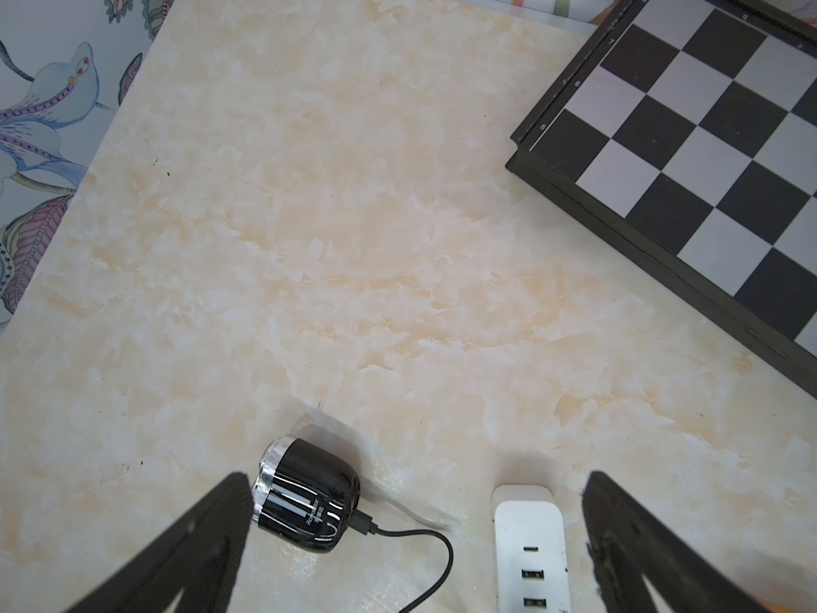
### What does the black electric shaver measure across?
Approximately 0.065 m.

### The white power strip — depth?
Approximately 0.203 m.

### the depth at the black electric shaver?
Approximately 0.222 m.

